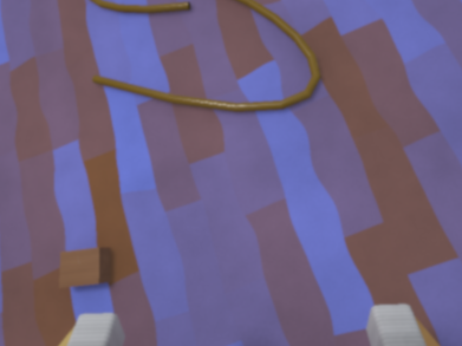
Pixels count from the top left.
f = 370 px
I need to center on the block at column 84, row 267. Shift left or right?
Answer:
Left.
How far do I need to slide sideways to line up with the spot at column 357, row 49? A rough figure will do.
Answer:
Right: 59 millimetres.
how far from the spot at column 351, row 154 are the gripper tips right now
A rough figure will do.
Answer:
Around 103 millimetres.
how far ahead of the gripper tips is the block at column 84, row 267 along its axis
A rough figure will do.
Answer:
Around 63 millimetres.
